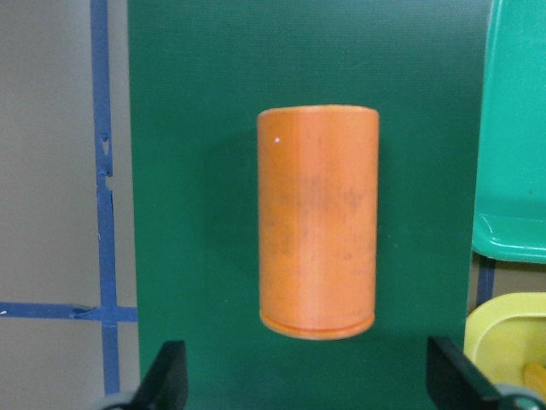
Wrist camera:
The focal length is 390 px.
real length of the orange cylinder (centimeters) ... 8
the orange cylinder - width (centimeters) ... 4
